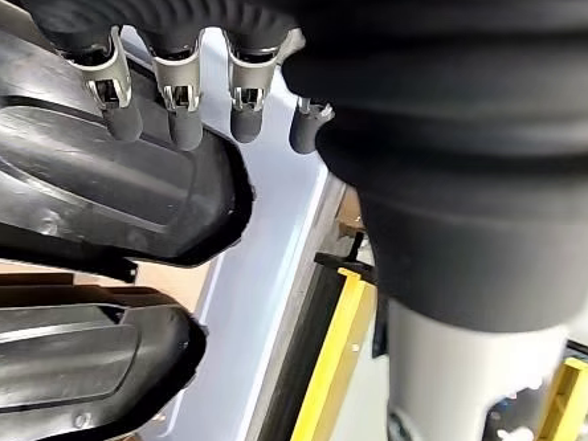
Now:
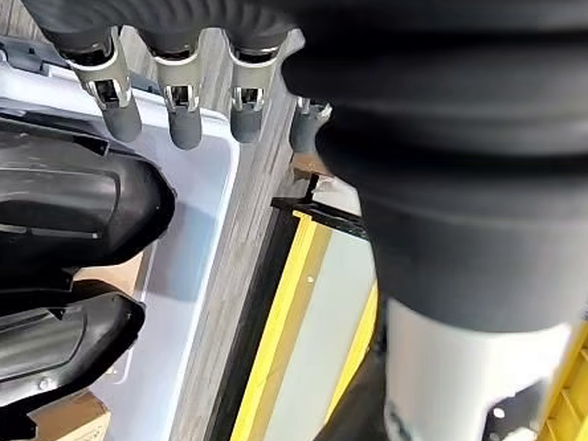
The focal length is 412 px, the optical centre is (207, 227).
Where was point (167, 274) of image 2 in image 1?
[233, 298]
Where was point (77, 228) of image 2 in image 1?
[143, 214]
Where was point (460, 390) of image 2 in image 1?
on the gripper
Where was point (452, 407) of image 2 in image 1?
on the gripper
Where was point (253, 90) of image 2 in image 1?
on the gripper
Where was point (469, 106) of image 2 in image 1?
on the gripper
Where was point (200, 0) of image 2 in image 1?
on the gripper
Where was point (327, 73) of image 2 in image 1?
on the gripper
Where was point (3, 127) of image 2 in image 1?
hidden
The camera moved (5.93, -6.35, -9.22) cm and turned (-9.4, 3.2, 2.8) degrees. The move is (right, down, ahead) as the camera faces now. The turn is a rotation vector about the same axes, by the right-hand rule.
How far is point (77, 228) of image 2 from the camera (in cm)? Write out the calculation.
In image 1: (143, 214)
Lens distortion: small
Without the rotation = (143, 214) rotated by (9.4, -3.2, -2.8) degrees = (115, 149)
Shift in y = 149 - 228 = -79 px
Pixels from centre = 149 - 227 = -78 px
Depth = (focal length × move down - pixels from centre × move ahead) / shift = (412 × (-6.35) - (-78) × (-9.22)) / (-79) = (-2616.2 - 719.16) / (-79) = -3335.36 / (-79) = 42.2 cm
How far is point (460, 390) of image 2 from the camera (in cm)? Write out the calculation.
In image 1: it moves with the camera, so can't triangulate
Depth by eye ≈ 6.2 cm
